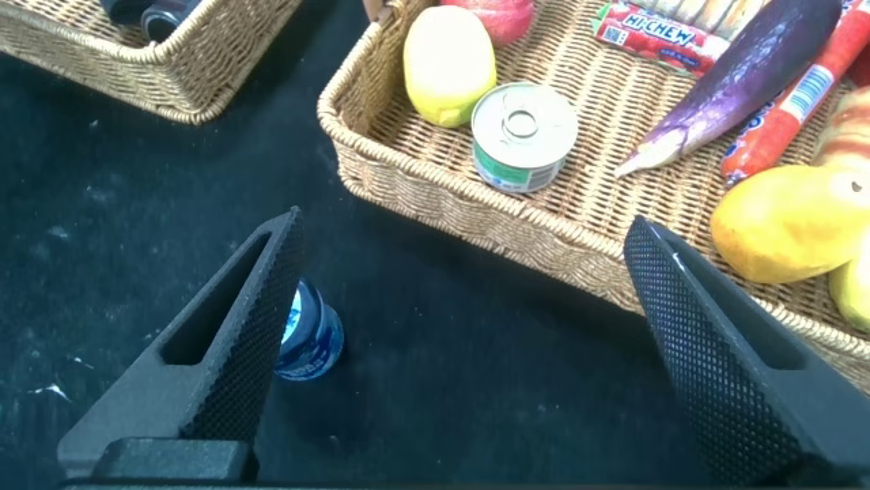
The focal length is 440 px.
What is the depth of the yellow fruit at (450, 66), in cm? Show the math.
Physical span ≈ 6.0 cm
Endpoints: (404, 66), (495, 66)
Span in pixels = 495 - 404 = 91 px
Distance from the camera = focal length · physical span / span in pixels = 440 · 6.0 / 91 = 29.0 cm
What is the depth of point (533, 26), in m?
0.361
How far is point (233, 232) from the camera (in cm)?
29.9
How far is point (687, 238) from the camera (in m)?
0.293
